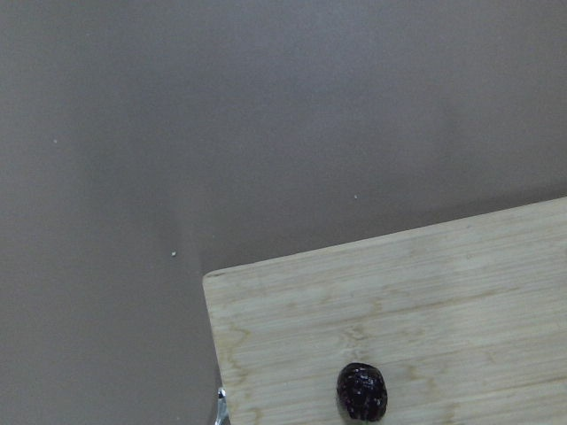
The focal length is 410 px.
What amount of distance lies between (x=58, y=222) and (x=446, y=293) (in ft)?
0.762

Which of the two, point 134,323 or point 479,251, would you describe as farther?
point 134,323

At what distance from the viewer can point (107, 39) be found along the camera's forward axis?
0.834 ft

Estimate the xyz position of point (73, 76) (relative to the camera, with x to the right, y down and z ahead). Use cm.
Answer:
(-13.2, -8.4, 25.5)

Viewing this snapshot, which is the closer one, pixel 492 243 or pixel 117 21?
pixel 492 243

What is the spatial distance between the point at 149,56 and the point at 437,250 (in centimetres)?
20.5

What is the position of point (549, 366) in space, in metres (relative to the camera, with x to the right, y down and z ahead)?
(0.140, 0.082, 0.216)

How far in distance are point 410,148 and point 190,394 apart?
193 millimetres

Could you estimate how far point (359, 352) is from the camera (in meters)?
0.222

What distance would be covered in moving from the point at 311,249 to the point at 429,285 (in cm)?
6.8

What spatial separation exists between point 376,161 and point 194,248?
0.119 meters

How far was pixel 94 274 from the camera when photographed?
250 mm

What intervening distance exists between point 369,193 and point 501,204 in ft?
0.242

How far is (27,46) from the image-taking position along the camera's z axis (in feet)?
0.849

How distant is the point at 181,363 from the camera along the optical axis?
243mm

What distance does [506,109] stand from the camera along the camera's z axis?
0.232m

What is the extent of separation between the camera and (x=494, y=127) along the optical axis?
9.14 inches

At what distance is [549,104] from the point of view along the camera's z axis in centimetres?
23.0

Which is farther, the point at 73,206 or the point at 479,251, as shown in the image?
the point at 73,206

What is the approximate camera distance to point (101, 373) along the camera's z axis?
0.248 metres

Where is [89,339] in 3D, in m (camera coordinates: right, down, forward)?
(-0.119, 0.078, 0.249)
